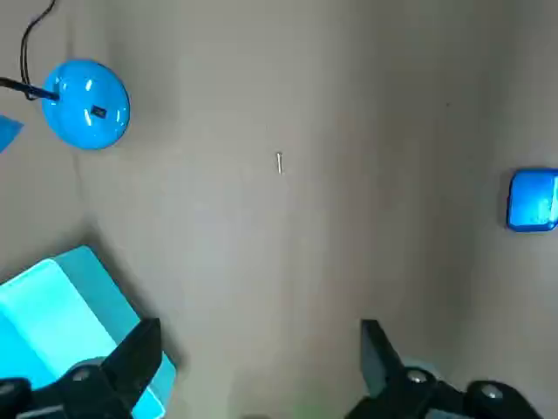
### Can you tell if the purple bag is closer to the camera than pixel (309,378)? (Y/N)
No purple bag visible

### Distance of pixel (207,320) from camera < 10 in? (Y/N)
N

### Which is nearer to the camera, would you say: pixel (379,341) or the small dark sticker?
Pixel (379,341)

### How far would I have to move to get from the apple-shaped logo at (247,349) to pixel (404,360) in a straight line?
Not in frame

